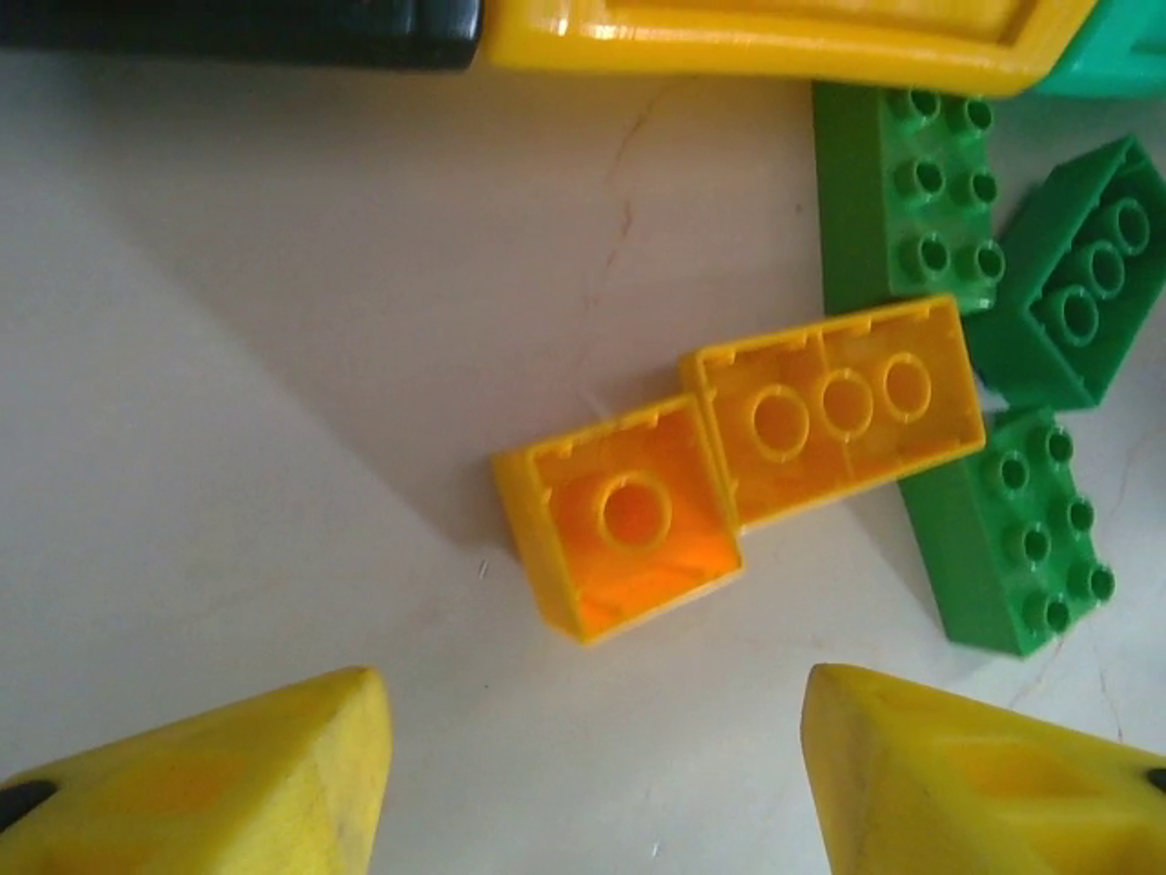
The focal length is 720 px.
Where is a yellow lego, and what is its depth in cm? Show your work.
Pixel: (616, 505)
Edges: (591, 426), (651, 614)
Apparent size = √((651 - 591)² + (614 - 426)²) = 197 px
Real size ≈ 3.1 cm
Distance = focal length × real size / apparent size = 720 × 3.1 / 197 = 11.3 cm
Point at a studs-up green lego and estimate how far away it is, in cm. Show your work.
Pixel: (1002, 520)
Edges: (982, 452), (1042, 643)
Apparent size = √((1042 - 982)² + (643 - 452)²) = 200 px
Real size ≈ 4.4 cm
Distance = focal length × real size / apparent size = 720 × 4.4 / 200 = 15.8 cm
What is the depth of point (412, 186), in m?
0.125
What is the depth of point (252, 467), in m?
0.112
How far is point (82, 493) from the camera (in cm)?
10.3
